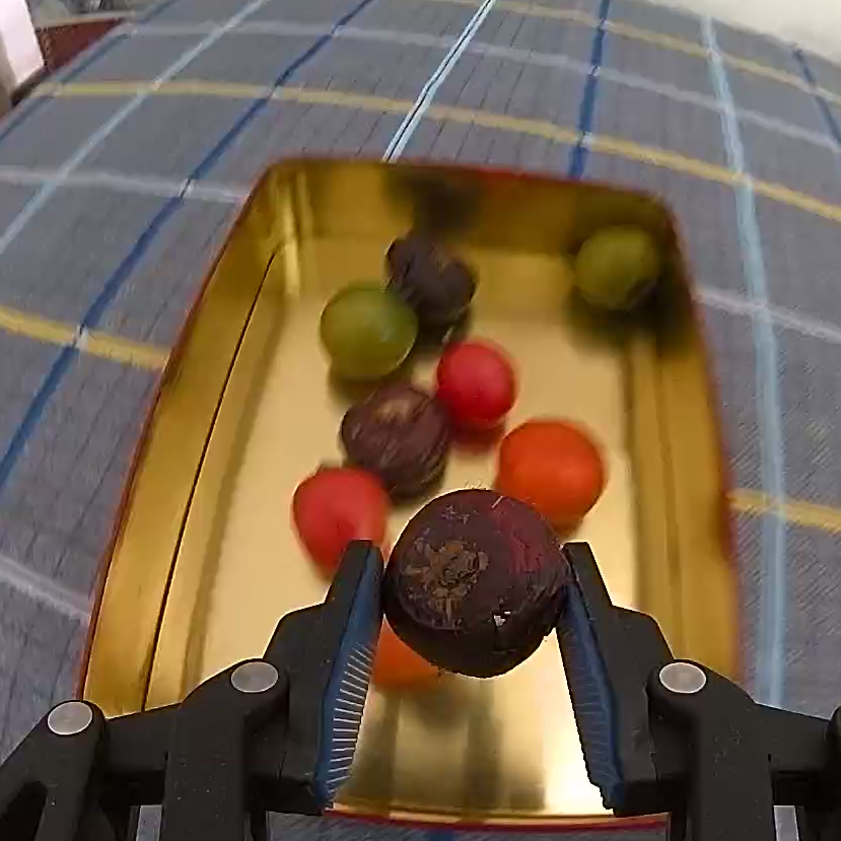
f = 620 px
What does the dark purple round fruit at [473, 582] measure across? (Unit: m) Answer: Roughly 0.033 m.
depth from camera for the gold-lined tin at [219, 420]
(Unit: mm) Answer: Roughly 225 mm.
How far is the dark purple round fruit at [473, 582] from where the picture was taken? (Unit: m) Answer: Roughly 0.105 m.
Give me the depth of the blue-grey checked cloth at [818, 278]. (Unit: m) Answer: Roughly 0.304 m.
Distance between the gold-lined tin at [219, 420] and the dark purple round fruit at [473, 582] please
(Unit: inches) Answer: Roughly 6.1 in.
